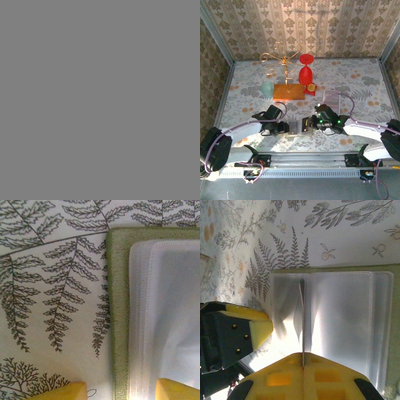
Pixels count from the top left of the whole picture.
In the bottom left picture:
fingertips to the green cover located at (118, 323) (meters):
0.033
